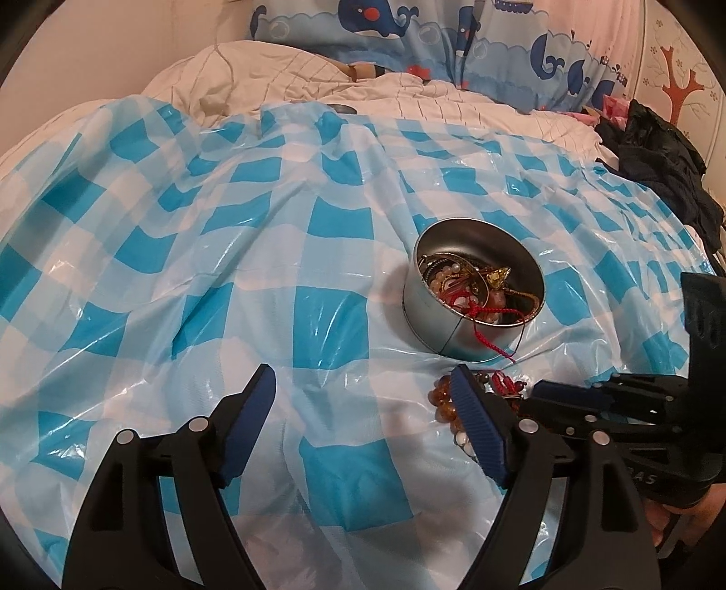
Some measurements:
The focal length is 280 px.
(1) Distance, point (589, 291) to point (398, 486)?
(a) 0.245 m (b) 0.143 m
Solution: (a)
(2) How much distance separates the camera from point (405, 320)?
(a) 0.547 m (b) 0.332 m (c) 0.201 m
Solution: (c)
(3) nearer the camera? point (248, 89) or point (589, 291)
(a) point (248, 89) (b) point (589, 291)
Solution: (b)
